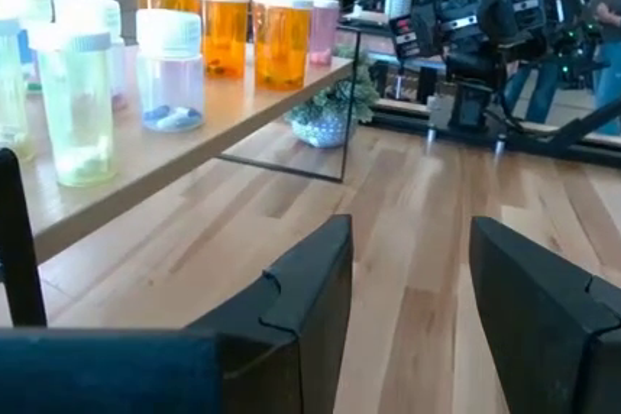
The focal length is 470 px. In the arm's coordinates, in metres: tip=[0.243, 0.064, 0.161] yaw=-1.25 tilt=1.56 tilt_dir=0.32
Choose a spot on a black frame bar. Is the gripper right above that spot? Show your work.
Black frame bar: pixel (12, 268)
Going straight down, the gripper lands: below the image
Offset right in the image ≈ -0.128 m
Offset up in the image ≈ 0.036 m
Image right, in the arm's axes = (cos(yaw), sin(yaw)) = (cos(-1.25), sin(-1.25)) = (0.315, -0.949)
Image up, in the arm's axes = (-sin(yaw), cos(yaw)) = (0.949, 0.315)
Move = offset right × image right + offset up × image up = -0.128 × (0.315, -0.949) + 0.036 × (0.949, 0.315) = (-0.006, 0.133) m
Goal = tip + move = (0.243, 0.064) + (-0.006, 0.133) = (0.237, 0.197) m
Distance to move = √((-0.006)² + 0.133²) = 0.133 m
Lined up (within 0.02 m)? 0.133 ≥ 0.02, so no
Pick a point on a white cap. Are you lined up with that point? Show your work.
White cap: pixel (168, 29)
Going straight down, the gripper lands: below the image
Offset right in the image ≈ -0.118 m
Offset up in the image ≈ 0.147 m
Image right, in the arm's axes = (cos(yaw), sin(yaw)) = (cos(-1.25), sin(-1.25)) = (0.315, -0.949)
Image up, in the arm's axes = (-sin(yaw), cos(yaw)) = (0.949, 0.315)
Move = offset right × image right + offset up × image up = -0.118 × (0.315, -0.949) + 0.147 × (0.949, 0.315) = (0.102, 0.158) m
Goal = tip + move = (0.243, 0.064) + (0.102, 0.158) = (0.345, 0.222) m
Distance to move = √(0.102² + 0.158²) = 0.188 m
Lined up (within 0.02 m)? 0.188 ≥ 0.02, so no
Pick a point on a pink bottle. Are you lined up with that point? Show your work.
Pink bottle: pixel (326, 7)
Going straight down, the gripper lands: below the image
Offset right in the image ≈ -0.063 m
Offset up in the image ≈ 0.384 m
Image right, in the arm's axes = (cos(yaw), sin(yaw)) = (cos(-1.25), sin(-1.25)) = (0.315, -0.949)
Image up, in the arm's axes = (-sin(yaw), cos(yaw)) = (0.949, 0.315)
Move = offset right × image right + offset up × image up = -0.063 × (0.315, -0.949) + 0.384 × (0.949, 0.315) = (0.345, 0.181) m
Goal = tip + move = (0.243, 0.064) + (0.345, 0.181) = (0.588, 0.245) m
Distance to move = √(0.345² + 0.181²) = 0.390 m
Lined up (within 0.02 m)? 0.390 ≥ 0.02, so no
